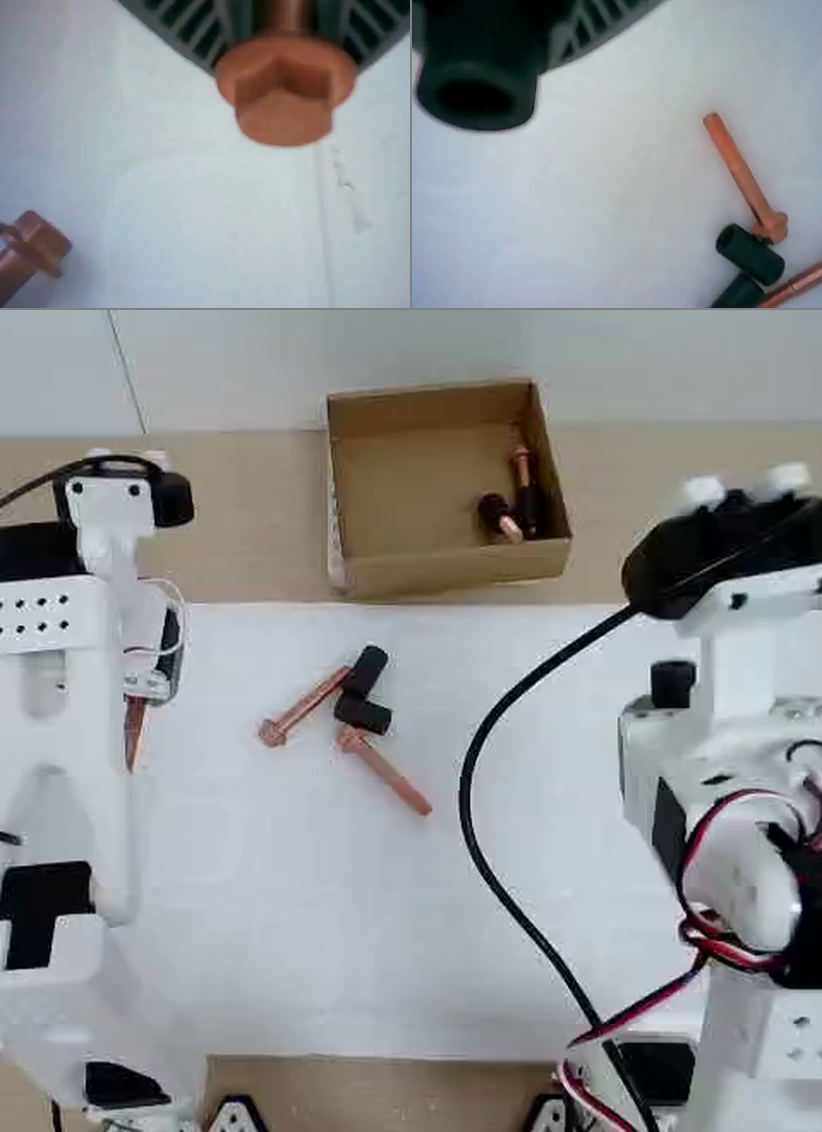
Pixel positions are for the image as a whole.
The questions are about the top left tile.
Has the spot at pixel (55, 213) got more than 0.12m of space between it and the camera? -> yep
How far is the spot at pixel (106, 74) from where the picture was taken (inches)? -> 6.8in
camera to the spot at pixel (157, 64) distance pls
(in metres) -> 0.170m
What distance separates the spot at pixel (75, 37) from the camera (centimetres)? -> 16.2cm
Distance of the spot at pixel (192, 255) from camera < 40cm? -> yep
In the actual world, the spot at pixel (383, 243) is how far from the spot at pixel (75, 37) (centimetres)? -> 25.2cm
